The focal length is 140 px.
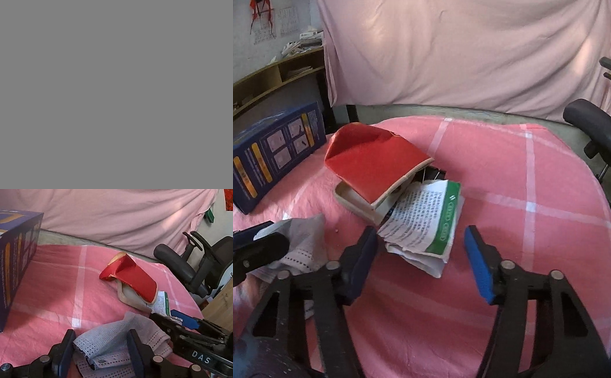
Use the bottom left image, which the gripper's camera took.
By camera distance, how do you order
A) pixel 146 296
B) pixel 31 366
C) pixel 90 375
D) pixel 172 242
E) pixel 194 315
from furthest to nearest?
1. pixel 172 242
2. pixel 194 315
3. pixel 146 296
4. pixel 90 375
5. pixel 31 366

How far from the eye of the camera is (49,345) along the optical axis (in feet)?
0.336

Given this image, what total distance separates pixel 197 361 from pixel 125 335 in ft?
0.296

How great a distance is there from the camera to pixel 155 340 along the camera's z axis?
124mm

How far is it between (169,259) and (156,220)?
533 millimetres

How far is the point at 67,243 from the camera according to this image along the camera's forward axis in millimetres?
1128

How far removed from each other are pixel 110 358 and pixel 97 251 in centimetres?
23.5

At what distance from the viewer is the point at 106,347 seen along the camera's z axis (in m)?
0.098

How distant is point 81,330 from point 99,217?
1043mm

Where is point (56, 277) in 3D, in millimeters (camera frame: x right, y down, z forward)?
(-84, -10, 179)

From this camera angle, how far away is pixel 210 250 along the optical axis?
0.565 metres

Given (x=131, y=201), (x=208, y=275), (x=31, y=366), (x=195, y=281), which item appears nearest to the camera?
(x=31, y=366)

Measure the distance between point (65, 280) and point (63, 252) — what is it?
0.293ft

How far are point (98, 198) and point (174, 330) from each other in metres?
1.051

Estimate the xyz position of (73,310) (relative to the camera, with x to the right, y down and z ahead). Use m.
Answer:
(-0.049, 0.030, 0.146)

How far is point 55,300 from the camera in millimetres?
145

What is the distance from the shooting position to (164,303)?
225mm

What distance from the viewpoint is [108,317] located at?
0.530ft

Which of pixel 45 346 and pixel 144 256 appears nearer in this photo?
pixel 45 346

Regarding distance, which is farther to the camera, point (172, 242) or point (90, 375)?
point (172, 242)

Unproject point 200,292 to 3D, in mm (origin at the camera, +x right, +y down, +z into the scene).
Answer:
(519, 38, 725)

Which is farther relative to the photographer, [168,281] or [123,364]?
[168,281]

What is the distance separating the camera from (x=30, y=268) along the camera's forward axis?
0.174 metres
